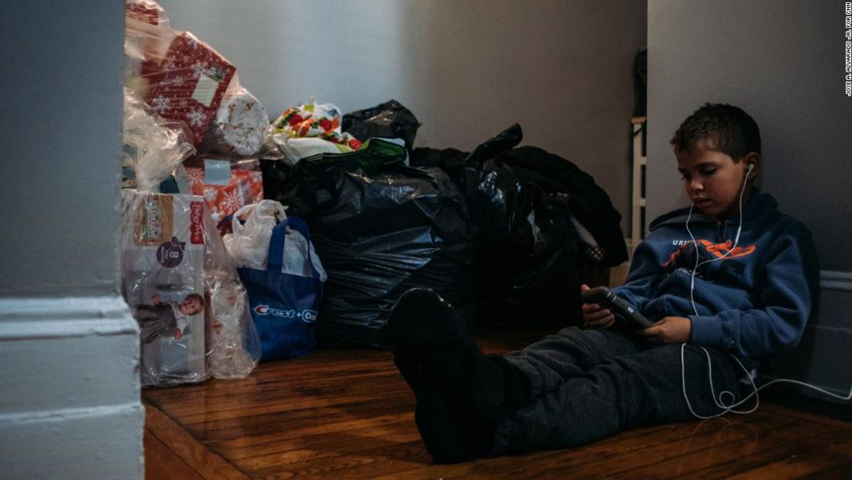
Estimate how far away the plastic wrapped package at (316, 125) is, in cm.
232.2
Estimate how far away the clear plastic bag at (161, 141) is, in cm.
169.2
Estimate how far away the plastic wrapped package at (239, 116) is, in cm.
209.8
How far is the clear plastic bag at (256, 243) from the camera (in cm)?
189.9
